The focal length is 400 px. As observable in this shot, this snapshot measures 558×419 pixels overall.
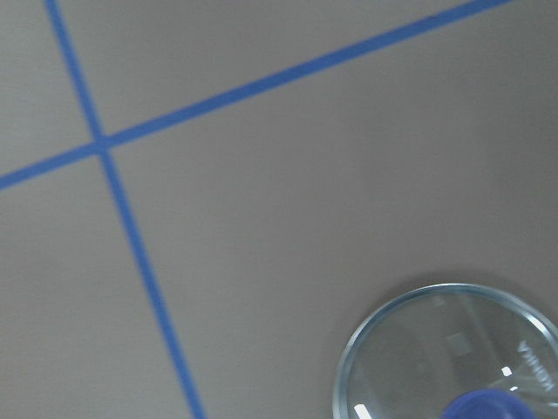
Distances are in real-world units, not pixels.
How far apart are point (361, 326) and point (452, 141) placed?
0.163 metres

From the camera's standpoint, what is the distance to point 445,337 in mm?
319

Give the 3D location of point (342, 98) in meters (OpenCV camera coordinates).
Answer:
(0.051, -0.090, 0.324)

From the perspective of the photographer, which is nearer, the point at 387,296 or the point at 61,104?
the point at 387,296

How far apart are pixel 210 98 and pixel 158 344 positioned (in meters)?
0.212

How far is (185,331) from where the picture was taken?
34.1cm

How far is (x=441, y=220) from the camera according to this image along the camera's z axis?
0.319 m

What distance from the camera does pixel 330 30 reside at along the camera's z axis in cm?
32.4

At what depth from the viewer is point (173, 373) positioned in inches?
13.51

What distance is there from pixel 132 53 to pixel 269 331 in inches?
10.18

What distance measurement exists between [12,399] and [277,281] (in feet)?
0.861

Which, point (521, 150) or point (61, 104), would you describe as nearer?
point (521, 150)

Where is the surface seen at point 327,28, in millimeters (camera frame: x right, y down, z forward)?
(39, -146, 324)

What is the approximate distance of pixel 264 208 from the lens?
332 millimetres

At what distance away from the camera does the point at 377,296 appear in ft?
1.067

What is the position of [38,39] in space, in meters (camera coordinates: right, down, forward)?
(-0.207, -0.148, 0.347)

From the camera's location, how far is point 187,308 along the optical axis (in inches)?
13.41

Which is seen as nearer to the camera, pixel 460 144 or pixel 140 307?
pixel 460 144

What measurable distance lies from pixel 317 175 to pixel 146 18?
7.65 inches

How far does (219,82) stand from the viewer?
1.093 feet

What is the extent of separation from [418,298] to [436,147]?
4.69 inches
